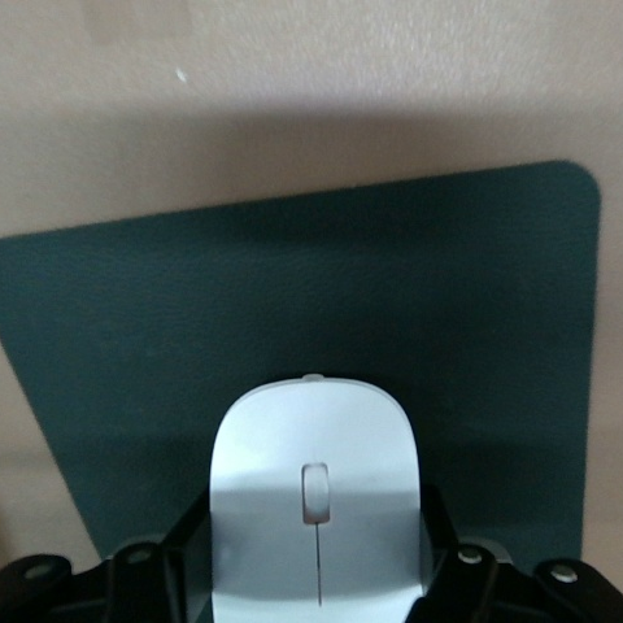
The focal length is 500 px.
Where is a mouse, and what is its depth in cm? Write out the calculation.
Location: (316, 483)
Opposite edges: (210, 499), (419, 497)
Apparent span = sqrt((419 - 210)**2 + (499 - 497)**2) = 209 px
Actual span ~ 5.5 cm
Distance from the camera = focal length * actual span / apparent span = 500 * 5.5 / 209 = 13.2 cm
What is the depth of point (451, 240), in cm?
12.7
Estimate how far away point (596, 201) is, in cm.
12.2
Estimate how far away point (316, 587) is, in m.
0.133
